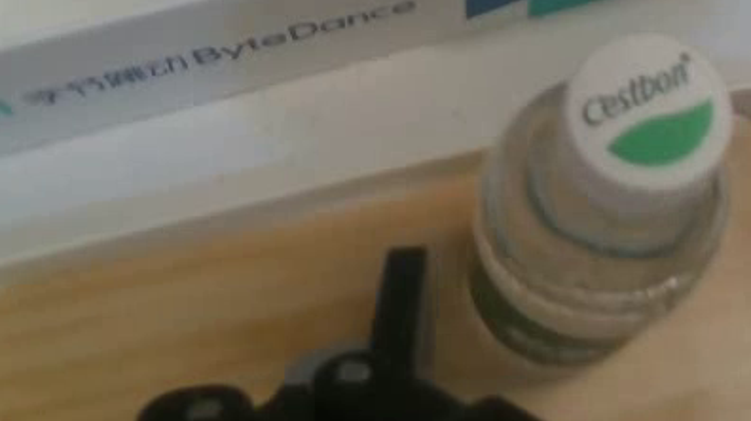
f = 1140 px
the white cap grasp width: 3.3 cm.
